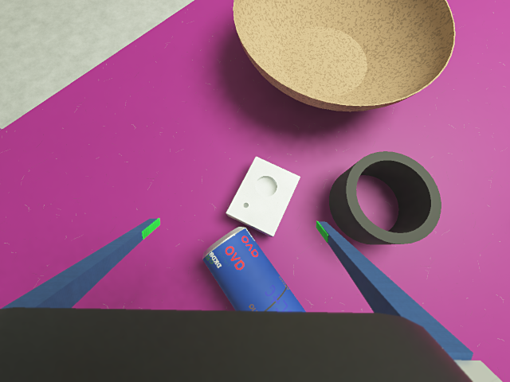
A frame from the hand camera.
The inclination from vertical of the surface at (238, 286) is 70 deg.
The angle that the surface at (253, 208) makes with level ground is 0 deg.
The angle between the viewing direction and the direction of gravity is 15 deg.
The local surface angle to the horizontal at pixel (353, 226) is 90 deg.
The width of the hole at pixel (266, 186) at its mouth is 1.0 in.
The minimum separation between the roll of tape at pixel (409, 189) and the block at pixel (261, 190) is 1.7 in.
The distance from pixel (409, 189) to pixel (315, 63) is 8.5 in.
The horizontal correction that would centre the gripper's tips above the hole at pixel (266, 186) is 2.2 in.
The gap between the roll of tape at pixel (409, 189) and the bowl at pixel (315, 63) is 1.8 in.
